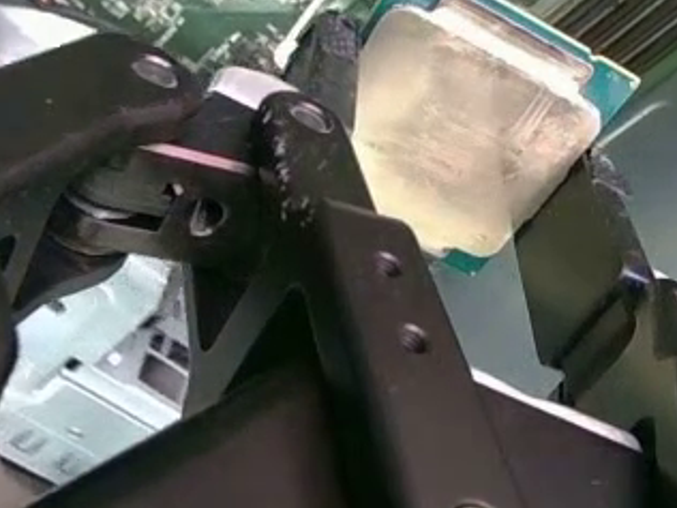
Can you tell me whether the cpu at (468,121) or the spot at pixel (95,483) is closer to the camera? spot at pixel (95,483)
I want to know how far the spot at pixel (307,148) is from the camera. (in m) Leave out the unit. 0.105
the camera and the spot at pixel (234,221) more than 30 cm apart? nope
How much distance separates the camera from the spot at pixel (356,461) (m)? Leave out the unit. 0.070
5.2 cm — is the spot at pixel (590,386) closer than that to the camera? nope
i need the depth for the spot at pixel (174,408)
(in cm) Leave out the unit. 32.7
